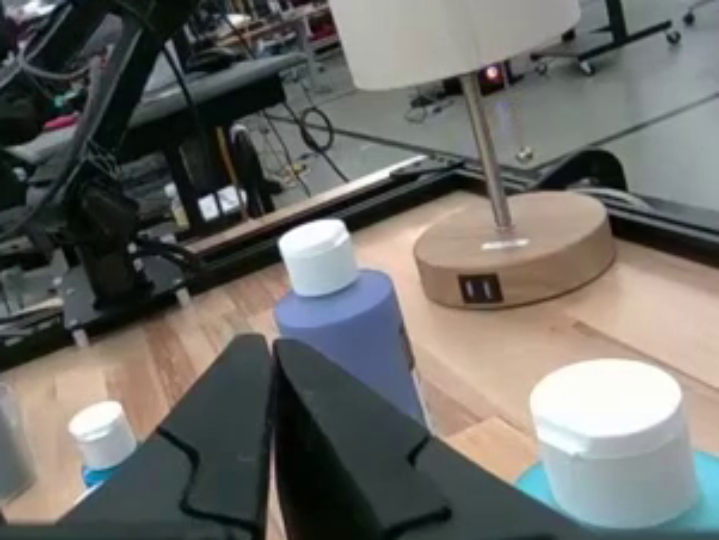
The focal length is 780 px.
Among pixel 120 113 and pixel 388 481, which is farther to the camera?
pixel 120 113

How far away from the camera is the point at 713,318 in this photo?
20.04 inches

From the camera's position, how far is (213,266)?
0.776 meters

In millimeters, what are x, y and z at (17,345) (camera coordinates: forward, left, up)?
(714, 333, -75)

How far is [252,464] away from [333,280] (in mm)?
261

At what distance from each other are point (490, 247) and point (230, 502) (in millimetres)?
555

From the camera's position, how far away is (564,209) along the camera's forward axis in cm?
63.5

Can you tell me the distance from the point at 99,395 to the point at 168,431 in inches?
22.85

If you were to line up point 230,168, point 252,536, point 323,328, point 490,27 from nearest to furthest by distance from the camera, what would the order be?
point 252,536, point 323,328, point 490,27, point 230,168

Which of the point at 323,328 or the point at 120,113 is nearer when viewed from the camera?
the point at 323,328

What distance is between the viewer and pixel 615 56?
14.639 feet

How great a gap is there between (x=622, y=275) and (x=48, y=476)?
1.394 ft

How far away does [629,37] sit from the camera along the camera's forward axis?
4327 mm

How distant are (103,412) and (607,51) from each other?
453.0cm

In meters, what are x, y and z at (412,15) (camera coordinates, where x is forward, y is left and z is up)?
(0.507, -0.032, 0.164)

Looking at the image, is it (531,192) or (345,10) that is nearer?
(345,10)

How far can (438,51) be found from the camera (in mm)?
512

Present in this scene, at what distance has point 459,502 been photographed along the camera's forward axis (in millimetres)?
65

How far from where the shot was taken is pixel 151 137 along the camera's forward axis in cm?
122.2

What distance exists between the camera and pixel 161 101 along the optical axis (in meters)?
1.239

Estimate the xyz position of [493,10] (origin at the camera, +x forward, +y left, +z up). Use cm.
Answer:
(50.0, -8.0, 16.1)

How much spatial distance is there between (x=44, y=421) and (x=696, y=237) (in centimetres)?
49.8

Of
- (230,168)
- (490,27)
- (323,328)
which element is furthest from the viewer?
(230,168)
